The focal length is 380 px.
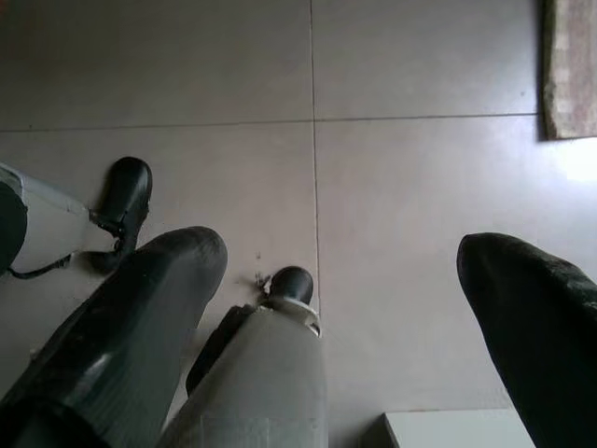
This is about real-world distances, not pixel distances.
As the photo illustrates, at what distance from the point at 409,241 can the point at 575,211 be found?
282 mm

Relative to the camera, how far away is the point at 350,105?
0.611 m

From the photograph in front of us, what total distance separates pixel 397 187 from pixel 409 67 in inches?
7.67

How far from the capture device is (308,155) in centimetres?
61.4

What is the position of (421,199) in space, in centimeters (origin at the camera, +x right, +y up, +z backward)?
(20.0, 3.4, -61.8)

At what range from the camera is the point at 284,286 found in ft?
1.953

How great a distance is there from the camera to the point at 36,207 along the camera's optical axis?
0.315 metres

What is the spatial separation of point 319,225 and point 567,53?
19.18 inches

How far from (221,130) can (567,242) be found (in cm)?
60.3

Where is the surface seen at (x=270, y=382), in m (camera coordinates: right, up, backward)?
(-0.013, -0.072, -0.166)

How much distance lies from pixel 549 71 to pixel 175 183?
2.081 ft

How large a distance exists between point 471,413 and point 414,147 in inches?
17.74

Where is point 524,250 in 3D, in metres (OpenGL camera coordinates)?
(0.049, -0.007, -0.081)

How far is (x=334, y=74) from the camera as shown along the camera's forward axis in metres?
0.609

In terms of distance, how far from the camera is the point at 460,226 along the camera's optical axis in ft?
2.036

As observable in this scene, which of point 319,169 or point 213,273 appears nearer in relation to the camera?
point 213,273

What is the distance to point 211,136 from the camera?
610 mm

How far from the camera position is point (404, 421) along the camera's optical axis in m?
0.613

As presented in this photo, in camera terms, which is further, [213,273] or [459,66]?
[459,66]

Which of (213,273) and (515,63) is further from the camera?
(515,63)

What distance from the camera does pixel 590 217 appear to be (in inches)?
24.52
